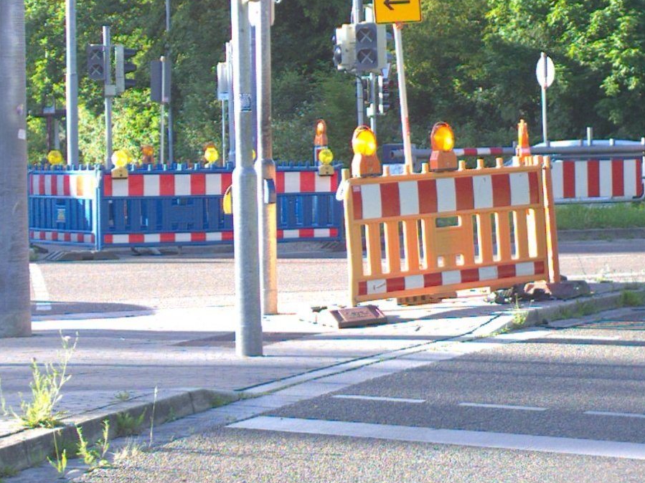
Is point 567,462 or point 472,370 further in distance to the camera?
point 472,370

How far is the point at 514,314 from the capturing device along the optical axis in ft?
59.6

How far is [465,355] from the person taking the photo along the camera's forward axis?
15.9m

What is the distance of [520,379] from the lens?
14507 mm

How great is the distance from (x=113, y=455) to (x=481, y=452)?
1723mm

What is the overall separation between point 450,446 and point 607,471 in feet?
3.04

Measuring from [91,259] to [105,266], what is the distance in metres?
1.42

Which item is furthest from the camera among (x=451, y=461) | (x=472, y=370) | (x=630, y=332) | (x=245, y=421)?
(x=630, y=332)

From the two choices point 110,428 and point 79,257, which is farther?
point 79,257

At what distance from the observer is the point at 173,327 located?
18.3m

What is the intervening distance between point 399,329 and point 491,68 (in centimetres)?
4883

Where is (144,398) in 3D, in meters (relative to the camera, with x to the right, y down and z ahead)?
(-0.95, 0.83, 13.07)

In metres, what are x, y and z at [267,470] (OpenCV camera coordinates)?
(-0.24, 0.98, 10.60)

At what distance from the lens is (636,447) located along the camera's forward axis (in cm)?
1176

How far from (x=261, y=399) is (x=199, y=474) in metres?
2.57

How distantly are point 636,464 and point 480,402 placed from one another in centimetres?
226

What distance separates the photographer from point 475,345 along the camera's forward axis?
16.6 metres

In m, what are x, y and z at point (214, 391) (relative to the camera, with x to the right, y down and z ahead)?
(-0.60, 0.83, 13.76)

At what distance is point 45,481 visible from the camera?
10.3 meters

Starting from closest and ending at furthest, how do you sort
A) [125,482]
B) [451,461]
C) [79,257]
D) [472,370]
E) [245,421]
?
[125,482]
[451,461]
[245,421]
[472,370]
[79,257]

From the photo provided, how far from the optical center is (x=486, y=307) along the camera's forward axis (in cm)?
1899

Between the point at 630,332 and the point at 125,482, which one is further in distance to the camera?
the point at 630,332

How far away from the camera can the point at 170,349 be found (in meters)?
16.6
